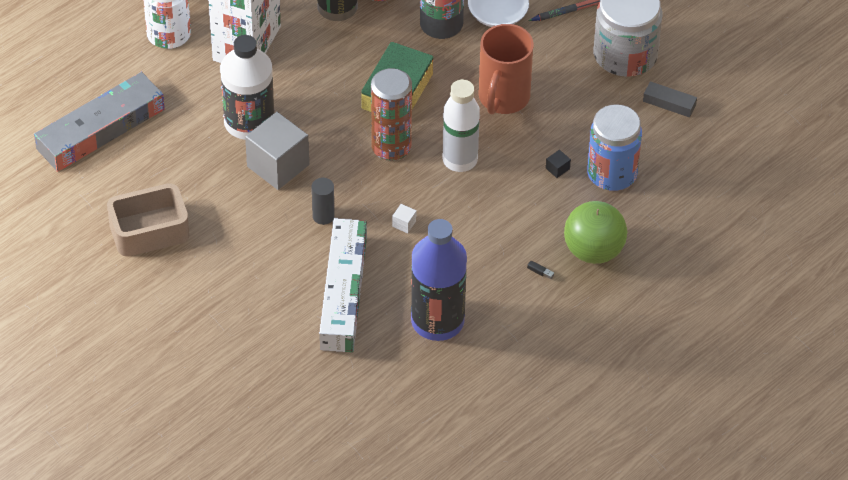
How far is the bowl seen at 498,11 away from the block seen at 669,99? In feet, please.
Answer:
Around 0.9 feet.
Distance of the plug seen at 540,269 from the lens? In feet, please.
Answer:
Maybe 12.5 feet.
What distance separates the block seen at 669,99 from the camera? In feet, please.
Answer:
I'd say 13.0 feet.
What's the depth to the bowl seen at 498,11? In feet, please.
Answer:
I'd say 13.4 feet.
